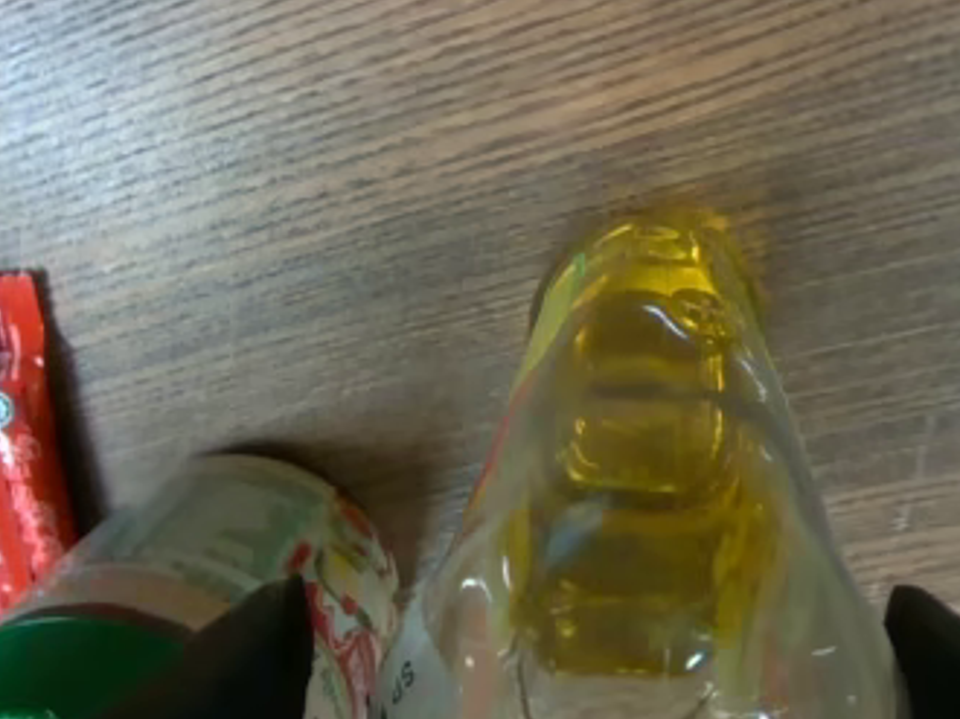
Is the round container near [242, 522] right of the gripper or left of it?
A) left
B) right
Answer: A
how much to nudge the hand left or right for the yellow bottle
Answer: 0.004 m right
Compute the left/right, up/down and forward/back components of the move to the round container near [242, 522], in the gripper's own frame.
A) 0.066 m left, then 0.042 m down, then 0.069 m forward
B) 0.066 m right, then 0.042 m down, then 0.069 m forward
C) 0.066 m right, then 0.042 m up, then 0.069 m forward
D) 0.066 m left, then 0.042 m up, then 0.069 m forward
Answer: A
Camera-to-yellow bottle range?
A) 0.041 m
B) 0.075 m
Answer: B
